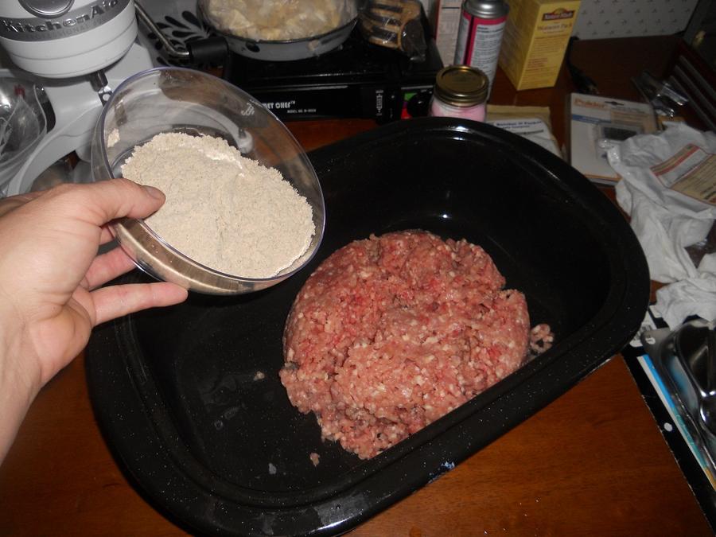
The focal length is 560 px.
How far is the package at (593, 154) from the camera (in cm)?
86.5
